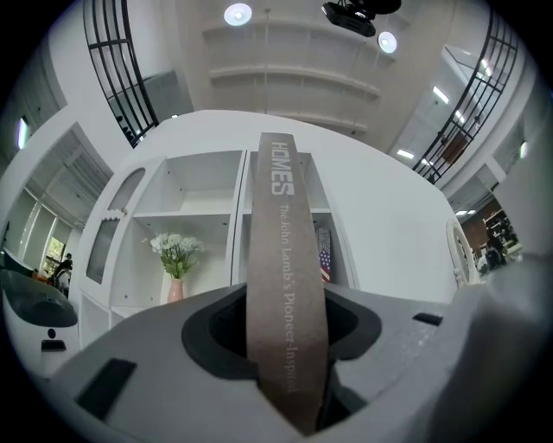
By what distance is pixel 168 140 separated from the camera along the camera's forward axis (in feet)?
3.298

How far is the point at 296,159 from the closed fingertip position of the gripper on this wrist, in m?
0.114

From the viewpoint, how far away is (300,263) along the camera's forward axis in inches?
3.44

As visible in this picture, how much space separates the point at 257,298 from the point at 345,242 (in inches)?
12.05

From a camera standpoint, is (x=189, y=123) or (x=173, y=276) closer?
(x=173, y=276)

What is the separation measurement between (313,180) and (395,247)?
58.8 cm

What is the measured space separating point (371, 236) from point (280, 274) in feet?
2.296

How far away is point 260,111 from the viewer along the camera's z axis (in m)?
3.190

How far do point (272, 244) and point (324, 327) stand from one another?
6.6 cm

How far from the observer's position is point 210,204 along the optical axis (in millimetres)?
624

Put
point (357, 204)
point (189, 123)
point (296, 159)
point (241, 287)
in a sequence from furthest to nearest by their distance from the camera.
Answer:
point (189, 123), point (357, 204), point (296, 159), point (241, 287)

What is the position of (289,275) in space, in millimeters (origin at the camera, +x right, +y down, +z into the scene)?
(7, 37, 83)

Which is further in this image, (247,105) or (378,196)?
(247,105)

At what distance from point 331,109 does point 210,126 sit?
13.283 ft

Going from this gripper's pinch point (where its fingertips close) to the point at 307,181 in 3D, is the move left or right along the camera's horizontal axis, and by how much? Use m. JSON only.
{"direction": "right", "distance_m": 0.116}

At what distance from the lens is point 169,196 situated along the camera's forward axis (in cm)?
51.6

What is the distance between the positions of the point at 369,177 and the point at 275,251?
1051mm

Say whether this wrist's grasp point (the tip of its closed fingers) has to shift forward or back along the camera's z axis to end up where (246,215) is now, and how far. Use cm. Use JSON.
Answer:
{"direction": "forward", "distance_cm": 24.0}

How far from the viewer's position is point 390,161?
1043mm

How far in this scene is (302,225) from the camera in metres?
0.098

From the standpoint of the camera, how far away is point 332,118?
136.24 inches

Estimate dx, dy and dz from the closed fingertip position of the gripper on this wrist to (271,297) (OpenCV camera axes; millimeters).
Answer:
(-13, -5, -34)

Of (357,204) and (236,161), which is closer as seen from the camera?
(236,161)

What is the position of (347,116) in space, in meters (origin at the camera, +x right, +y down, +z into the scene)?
(2.270, -3.437, 3.337)

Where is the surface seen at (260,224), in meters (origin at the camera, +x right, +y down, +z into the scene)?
(-0.014, 0.003, 0.096)

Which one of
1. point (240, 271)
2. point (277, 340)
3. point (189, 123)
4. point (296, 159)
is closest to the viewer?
point (277, 340)

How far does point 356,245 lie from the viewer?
0.563m
